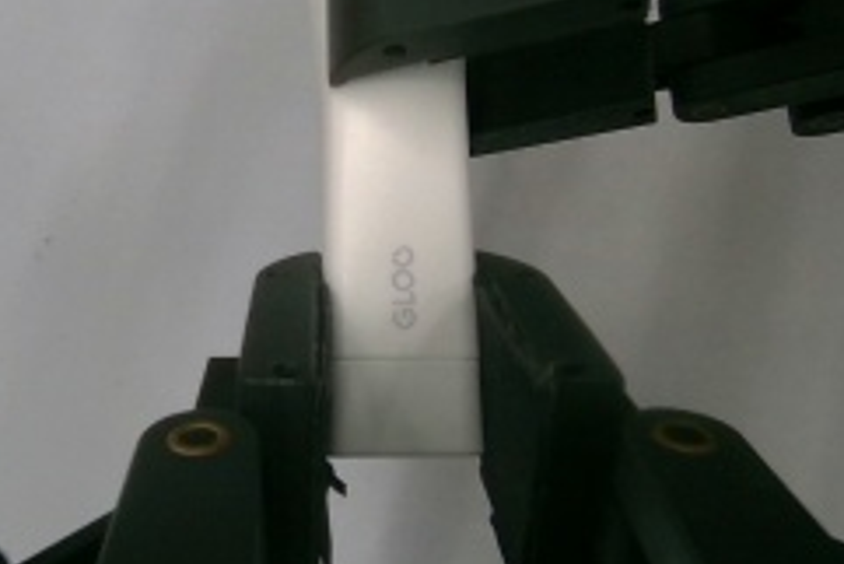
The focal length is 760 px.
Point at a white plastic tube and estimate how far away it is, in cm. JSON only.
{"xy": [400, 246], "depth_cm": 8.6}
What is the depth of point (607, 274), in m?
0.226
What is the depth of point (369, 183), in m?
0.088
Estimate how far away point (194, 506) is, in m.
0.061
